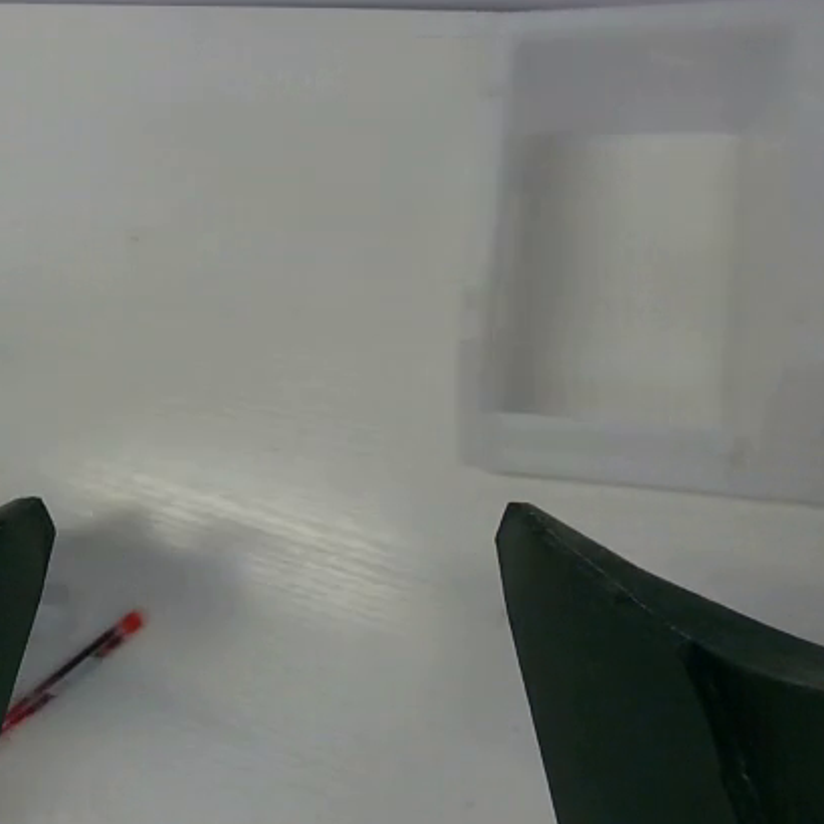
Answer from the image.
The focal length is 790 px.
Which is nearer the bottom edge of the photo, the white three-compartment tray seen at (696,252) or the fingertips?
The fingertips

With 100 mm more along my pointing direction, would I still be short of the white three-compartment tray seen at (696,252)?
Yes

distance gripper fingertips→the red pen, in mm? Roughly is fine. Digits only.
280

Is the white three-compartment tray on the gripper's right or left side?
right

